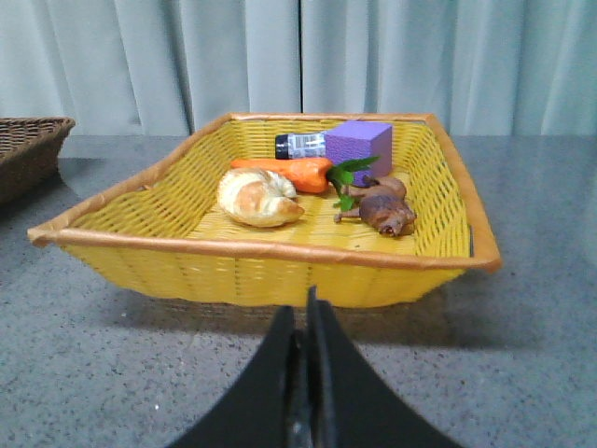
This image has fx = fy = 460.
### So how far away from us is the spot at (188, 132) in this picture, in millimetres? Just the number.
808

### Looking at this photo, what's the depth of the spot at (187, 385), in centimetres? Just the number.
28.0

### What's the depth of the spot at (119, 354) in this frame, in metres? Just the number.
0.307

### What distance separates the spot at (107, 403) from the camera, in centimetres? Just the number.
27.1

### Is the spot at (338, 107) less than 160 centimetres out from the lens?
yes

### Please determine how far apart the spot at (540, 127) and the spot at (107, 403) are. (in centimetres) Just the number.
71.3

